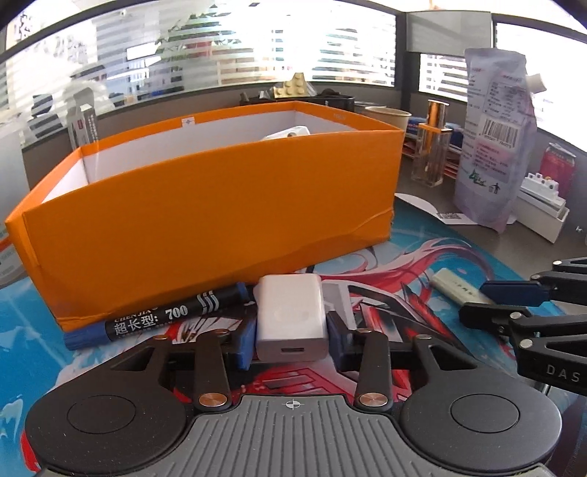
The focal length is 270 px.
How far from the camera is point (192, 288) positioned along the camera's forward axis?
17.2 centimetres

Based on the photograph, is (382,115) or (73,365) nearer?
(73,365)

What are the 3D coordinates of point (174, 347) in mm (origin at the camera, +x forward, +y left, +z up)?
(86, 43, -33)

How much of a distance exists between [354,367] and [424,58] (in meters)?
0.692

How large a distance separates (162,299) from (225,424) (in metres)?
0.136

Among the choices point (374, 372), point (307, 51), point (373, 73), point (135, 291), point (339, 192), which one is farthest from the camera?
point (373, 73)

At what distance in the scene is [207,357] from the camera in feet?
0.260

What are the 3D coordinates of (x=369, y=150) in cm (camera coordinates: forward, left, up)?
(17.6, -5.2, 7.2)

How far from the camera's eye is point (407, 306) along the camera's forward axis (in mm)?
180

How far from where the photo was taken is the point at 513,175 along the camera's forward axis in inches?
8.46

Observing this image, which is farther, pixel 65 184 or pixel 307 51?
pixel 307 51

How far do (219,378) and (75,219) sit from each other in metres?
0.123

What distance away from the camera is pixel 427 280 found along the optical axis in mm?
201

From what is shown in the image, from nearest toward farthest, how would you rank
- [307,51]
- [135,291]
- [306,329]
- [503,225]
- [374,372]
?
[374,372], [306,329], [135,291], [503,225], [307,51]

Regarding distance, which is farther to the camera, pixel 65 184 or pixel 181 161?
pixel 65 184

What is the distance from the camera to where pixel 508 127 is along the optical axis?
0.200 meters

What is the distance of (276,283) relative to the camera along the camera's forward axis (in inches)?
6.00

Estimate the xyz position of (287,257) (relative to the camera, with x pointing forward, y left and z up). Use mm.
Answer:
(194, 5, -2)

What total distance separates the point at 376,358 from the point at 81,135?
0.476 m

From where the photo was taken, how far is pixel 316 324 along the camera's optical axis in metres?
0.130

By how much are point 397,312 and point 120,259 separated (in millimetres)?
182

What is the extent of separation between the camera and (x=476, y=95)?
225mm

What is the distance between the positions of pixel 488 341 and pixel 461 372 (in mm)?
124
